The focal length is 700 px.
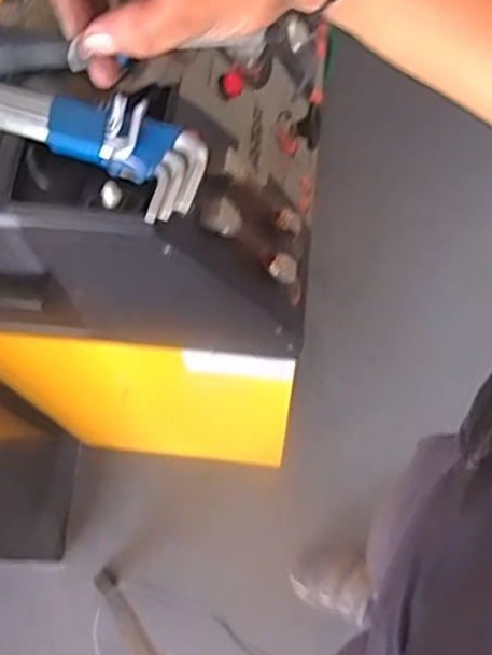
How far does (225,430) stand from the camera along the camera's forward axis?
1.24 metres

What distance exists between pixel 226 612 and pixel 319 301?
0.57 metres

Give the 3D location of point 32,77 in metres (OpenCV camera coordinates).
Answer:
(-0.139, -0.162, 0.447)

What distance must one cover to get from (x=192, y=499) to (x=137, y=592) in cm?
17.6

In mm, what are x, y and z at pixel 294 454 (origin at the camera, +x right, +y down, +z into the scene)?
(87, 233, 1297)

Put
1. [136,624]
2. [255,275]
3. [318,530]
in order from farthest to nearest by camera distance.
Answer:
[318,530], [136,624], [255,275]

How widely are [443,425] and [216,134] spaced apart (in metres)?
1.01

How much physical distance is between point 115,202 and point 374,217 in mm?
961

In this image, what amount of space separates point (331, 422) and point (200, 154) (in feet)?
3.12

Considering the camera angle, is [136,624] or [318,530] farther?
[318,530]

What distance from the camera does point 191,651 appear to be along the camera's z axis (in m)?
1.14

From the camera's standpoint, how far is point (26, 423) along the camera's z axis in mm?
1212

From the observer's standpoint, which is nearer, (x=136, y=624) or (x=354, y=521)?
(x=136, y=624)

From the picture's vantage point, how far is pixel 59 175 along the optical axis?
1.499 feet

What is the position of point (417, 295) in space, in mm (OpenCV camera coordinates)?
(329, -62, 1369)

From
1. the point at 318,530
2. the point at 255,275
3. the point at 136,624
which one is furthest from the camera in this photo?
the point at 318,530

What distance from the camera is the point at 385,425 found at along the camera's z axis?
134.4cm

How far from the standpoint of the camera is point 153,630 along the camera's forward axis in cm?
112.6

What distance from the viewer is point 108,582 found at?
1223 mm

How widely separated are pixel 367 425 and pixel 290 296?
799 millimetres

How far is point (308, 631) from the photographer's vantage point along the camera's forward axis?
1226mm

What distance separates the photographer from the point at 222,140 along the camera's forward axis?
51.4cm
